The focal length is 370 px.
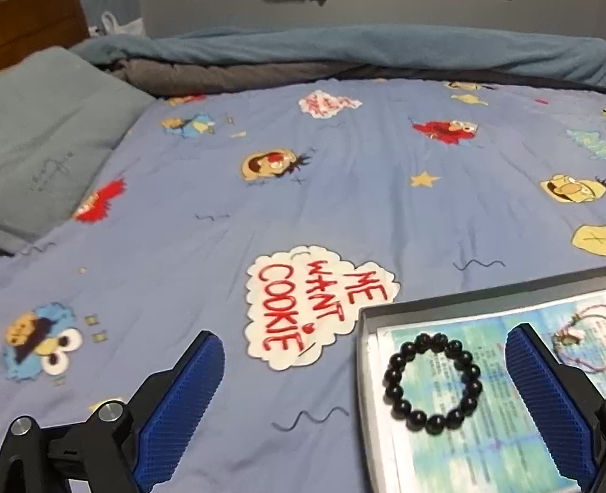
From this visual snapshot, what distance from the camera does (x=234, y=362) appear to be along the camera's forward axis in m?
0.31

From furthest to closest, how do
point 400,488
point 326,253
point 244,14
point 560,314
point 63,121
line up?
point 244,14 > point 63,121 > point 326,253 > point 560,314 > point 400,488

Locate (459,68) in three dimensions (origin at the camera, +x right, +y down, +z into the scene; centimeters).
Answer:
(43.9, -52.2, 91.3)

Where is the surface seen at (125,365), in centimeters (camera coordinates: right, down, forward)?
(-17.2, 11.2, 31.0)

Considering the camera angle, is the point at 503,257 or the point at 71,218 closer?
the point at 503,257

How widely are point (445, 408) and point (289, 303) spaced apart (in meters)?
0.17

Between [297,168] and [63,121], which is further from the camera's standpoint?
[63,121]

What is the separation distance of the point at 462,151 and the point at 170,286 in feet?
1.66

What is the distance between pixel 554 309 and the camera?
29.1 centimetres

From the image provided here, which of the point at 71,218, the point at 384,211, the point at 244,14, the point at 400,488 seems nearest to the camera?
the point at 400,488

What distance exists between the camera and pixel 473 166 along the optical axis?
0.53m

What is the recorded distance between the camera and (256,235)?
0.45 meters

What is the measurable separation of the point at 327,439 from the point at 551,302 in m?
0.24

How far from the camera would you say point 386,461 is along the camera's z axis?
8.96 inches

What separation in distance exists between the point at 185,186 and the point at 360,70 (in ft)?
2.20

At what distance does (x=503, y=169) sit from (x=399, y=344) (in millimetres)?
379

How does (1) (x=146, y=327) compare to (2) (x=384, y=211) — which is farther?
(2) (x=384, y=211)

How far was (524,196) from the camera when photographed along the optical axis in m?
0.45

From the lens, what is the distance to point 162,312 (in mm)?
360

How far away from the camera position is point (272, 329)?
0.34m

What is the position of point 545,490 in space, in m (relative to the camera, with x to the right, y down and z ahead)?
(0.159, 0.177, 0.174)

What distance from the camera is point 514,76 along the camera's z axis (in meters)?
0.88

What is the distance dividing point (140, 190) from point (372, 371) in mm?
465
